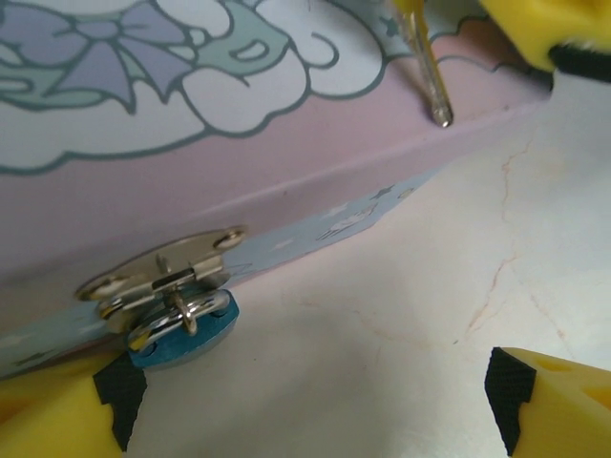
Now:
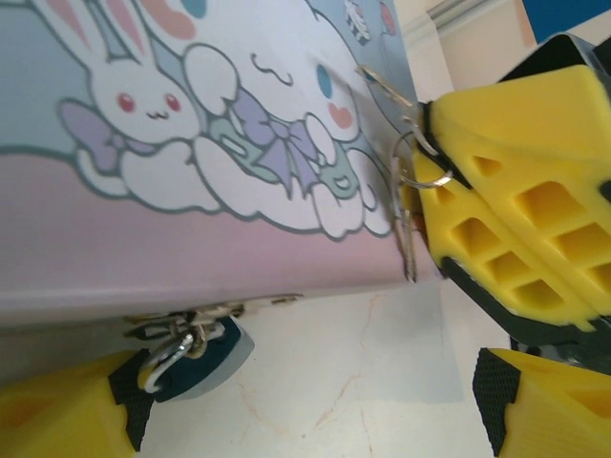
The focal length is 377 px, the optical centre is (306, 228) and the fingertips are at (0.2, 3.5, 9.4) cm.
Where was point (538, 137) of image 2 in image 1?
out of view
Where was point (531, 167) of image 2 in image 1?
out of view
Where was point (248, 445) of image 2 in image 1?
[386, 367]
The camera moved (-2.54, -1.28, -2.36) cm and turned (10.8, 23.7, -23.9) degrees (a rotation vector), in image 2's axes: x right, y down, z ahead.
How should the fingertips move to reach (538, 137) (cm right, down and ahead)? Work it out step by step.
Match in image 1: out of view, so can't triangulate
Depth ≈ 7.5 cm
Right of the camera = (x - centre x) · depth / focal length = (538 - 306) · 7.5 / 377 = 4.6 cm
Down from the camera = (y - centre y) · depth / focal length = (137 - 228) · 7.5 / 377 = -1.8 cm
Offset = (right, down, depth) - fingertips = (4.6, -1.8, 7.5) - (0.2, 3.5, 9.4) = (4.4, -5.3, -1.9) cm
Would the fingertips close on that exact spot? no
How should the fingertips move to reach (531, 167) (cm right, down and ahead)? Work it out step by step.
Match in image 1: out of view, so can't triangulate
Depth ≈ 7.6 cm
Right of the camera = (x - centre x) · depth / focal length = (531 - 306) · 7.6 / 377 = 4.5 cm
Down from the camera = (y - centre y) · depth / focal length = (167 - 228) · 7.6 / 377 = -1.2 cm
Offset = (right, down, depth) - fingertips = (4.5, -1.2, 7.6) - (0.2, 3.5, 9.4) = (4.3, -4.7, -1.8) cm
Would the fingertips close on that exact spot? no
